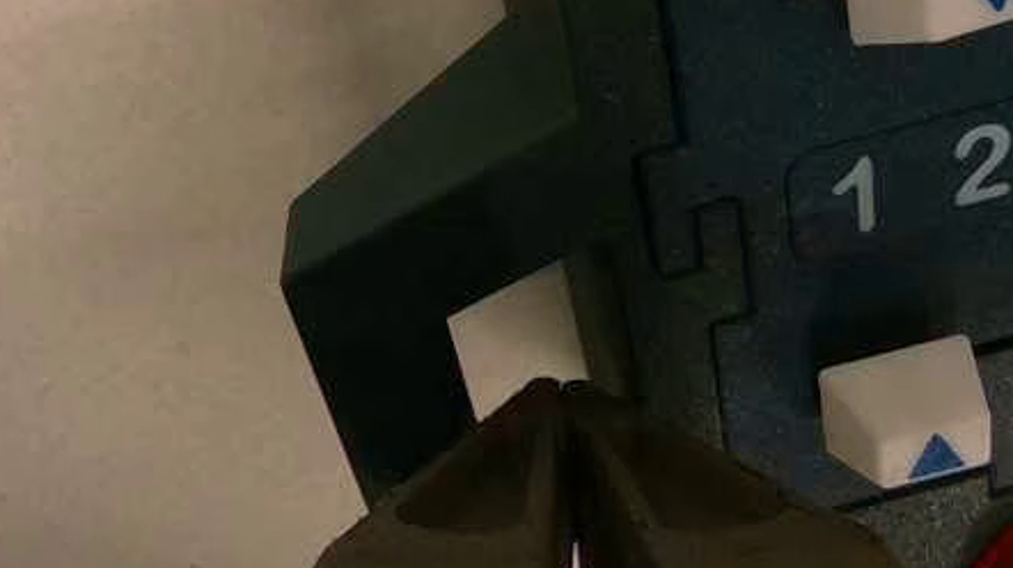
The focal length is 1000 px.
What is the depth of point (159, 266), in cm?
20.3
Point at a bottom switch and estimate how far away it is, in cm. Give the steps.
Pixel: (904, 404)
Opposite edges: (826, 436), (984, 396)
Apparent size = √((984 − 826)² + (436 − 396)²) = 163 px
True size ≈ 1.9 cm
Depth = focal length × true size / apparent size = 1000 × 1.9 / 163 = 11.7 cm
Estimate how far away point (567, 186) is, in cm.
10.6
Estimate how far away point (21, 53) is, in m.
0.179
